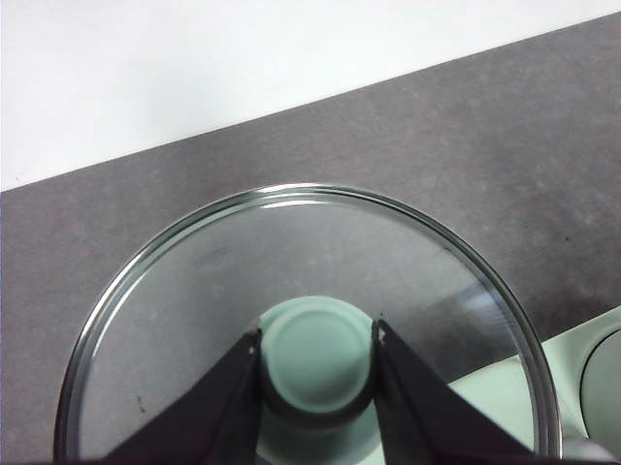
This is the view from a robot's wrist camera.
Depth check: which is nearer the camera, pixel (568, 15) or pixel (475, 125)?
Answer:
Pixel (475, 125).
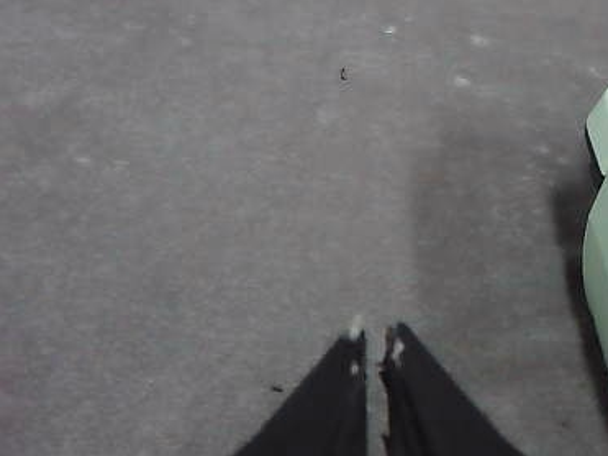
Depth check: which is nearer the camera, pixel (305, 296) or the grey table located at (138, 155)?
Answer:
Pixel (305, 296).
